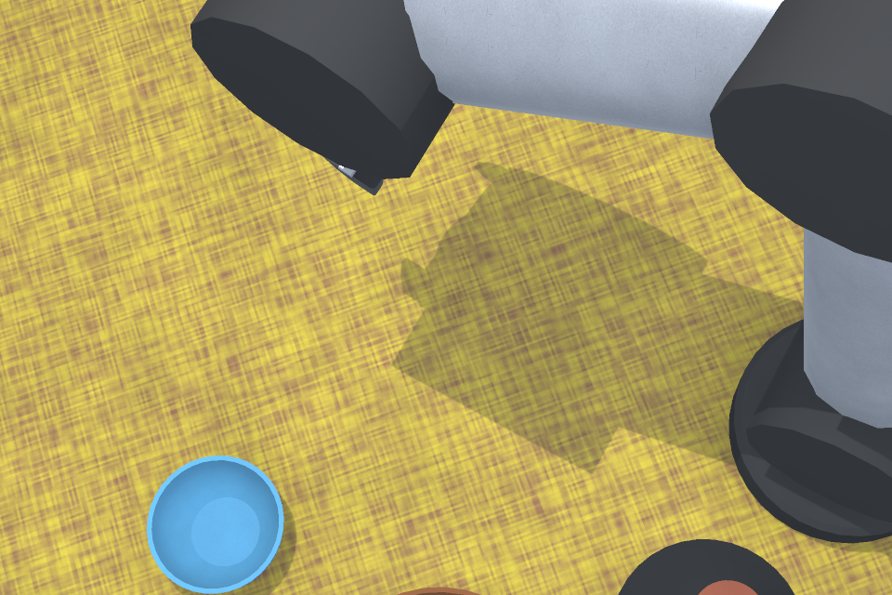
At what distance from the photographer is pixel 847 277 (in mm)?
594

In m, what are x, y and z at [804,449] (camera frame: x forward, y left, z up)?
(0.774, -0.192, -0.081)

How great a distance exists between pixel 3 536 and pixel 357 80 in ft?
1.697

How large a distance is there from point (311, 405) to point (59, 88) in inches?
11.81

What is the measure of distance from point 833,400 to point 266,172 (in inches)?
17.03

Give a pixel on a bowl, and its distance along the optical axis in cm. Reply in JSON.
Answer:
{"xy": [215, 524], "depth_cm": 91.3}

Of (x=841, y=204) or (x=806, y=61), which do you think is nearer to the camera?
(x=806, y=61)

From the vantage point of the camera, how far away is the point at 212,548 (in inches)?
35.77

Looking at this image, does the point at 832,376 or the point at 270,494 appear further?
the point at 270,494

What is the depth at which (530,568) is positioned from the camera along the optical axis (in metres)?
0.895

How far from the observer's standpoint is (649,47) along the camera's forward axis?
1.645ft

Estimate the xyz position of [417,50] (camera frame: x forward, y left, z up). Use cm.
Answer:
(55.0, 1.1, 9.4)

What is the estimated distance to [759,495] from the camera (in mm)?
884

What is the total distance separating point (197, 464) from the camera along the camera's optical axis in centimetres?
89.6

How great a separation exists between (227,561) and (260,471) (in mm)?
63

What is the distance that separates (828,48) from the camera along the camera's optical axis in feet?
1.466

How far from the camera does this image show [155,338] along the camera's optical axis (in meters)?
0.960

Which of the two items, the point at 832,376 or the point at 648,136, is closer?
the point at 832,376
